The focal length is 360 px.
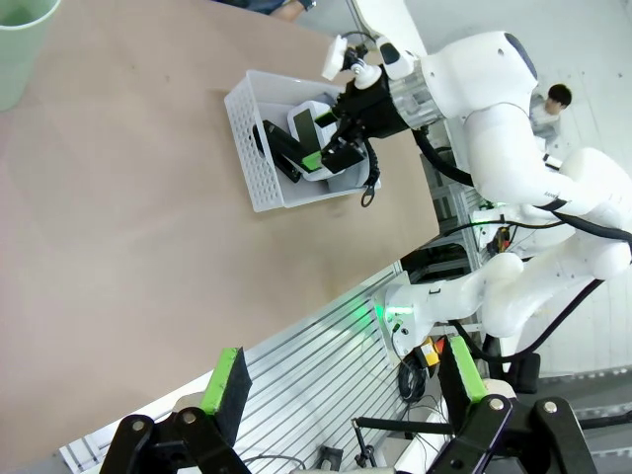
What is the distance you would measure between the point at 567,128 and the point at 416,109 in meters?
3.27

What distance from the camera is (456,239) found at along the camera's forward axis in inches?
76.07

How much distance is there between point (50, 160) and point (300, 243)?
410 mm

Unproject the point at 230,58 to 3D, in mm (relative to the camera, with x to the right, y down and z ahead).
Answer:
(-149, -320, 556)

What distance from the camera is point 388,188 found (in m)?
0.88

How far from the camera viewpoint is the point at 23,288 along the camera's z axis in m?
0.28

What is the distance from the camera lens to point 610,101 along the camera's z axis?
2.24m

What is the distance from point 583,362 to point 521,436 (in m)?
4.08

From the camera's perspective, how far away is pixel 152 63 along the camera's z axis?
1.441 feet

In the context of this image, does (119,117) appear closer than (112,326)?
No

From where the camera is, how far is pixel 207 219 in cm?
47.9

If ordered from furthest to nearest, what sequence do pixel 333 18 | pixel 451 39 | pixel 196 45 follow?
1. pixel 451 39
2. pixel 333 18
3. pixel 196 45

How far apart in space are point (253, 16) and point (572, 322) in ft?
12.28

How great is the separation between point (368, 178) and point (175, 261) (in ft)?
1.22

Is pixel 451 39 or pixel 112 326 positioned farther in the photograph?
pixel 451 39

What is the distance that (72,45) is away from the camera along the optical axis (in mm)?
344

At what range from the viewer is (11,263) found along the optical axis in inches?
10.83

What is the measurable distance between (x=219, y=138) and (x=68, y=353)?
0.37 metres

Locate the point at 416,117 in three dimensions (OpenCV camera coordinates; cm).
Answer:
(12.4, -15.5, 41.3)

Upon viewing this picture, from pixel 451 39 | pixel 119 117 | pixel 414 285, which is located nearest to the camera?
pixel 119 117

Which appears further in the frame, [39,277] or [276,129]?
[276,129]

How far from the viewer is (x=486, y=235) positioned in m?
1.90

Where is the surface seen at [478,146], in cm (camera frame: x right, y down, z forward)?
(19.8, -11.7, 39.7)
